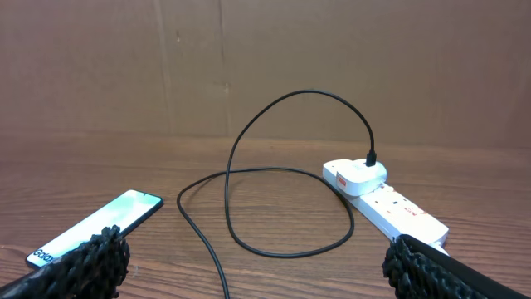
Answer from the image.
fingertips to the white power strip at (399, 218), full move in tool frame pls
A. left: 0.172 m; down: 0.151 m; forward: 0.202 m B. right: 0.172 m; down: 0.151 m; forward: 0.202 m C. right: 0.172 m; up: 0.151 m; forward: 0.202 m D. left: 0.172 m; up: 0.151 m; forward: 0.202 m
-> B.
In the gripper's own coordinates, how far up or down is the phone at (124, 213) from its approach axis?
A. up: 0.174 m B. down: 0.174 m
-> B.
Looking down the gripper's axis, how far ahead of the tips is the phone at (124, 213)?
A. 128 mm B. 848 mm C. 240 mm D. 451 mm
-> C.
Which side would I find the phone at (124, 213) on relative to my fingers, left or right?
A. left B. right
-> A.
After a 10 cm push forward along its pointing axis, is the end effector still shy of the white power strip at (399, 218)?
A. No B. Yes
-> B.
